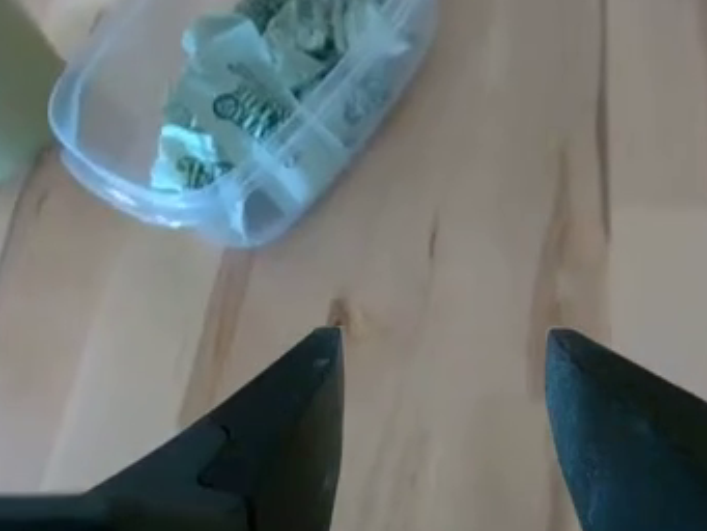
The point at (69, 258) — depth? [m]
0.260 meters
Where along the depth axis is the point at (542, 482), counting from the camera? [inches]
7.1 inches
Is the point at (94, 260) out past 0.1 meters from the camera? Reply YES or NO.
YES
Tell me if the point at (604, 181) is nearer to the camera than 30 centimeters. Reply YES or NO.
YES
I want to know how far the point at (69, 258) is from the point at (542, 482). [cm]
18.8 centimeters
